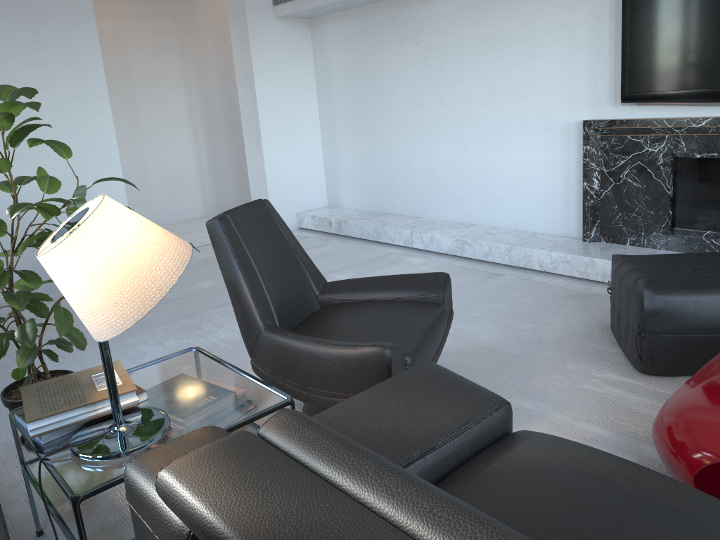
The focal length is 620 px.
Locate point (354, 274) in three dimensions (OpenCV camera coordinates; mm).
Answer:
(-41, 200, 4225)

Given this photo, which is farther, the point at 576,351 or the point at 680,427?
the point at 576,351

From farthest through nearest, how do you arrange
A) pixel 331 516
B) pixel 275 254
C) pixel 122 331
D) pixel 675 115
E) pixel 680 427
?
pixel 675 115, pixel 275 254, pixel 680 427, pixel 122 331, pixel 331 516

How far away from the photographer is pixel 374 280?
265 centimetres

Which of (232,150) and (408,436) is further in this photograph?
(232,150)

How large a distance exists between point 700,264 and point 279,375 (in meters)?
1.84

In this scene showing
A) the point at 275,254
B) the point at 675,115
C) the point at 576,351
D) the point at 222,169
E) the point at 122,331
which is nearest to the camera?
the point at 122,331

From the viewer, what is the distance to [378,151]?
212 inches

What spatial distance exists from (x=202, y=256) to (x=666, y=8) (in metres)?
3.70

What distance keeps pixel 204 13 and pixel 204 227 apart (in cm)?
234

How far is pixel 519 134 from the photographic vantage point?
4.27 metres

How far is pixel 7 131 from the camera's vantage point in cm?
420

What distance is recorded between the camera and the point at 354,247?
16.3ft

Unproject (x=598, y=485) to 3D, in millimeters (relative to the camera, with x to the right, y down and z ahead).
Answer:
(498, 503, 1302)

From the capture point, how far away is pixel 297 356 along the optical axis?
2055 millimetres

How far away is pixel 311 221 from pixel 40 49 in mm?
2513

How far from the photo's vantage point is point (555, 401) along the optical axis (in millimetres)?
2352

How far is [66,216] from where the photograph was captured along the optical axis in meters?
4.52

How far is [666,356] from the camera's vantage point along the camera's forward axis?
96.5 inches

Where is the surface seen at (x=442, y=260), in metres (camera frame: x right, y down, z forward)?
(0.58, 0.11, 4.41)

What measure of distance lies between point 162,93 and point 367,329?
508 cm

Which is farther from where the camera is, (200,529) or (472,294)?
(472,294)

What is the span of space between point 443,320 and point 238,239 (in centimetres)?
84
